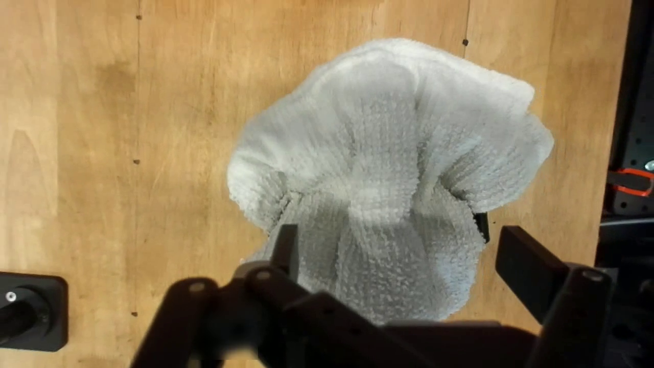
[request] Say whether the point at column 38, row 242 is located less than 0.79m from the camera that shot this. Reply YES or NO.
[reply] YES
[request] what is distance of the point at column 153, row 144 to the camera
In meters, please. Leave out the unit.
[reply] 0.361
